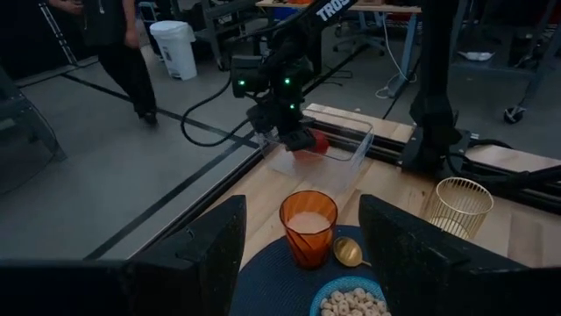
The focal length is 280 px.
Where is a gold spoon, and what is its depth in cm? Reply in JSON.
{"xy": [347, 250], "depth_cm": 48.4}
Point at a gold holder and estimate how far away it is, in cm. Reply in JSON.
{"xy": [447, 211], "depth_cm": 44.1}
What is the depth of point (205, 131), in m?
2.56
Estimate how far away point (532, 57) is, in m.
2.33
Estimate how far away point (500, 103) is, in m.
2.41
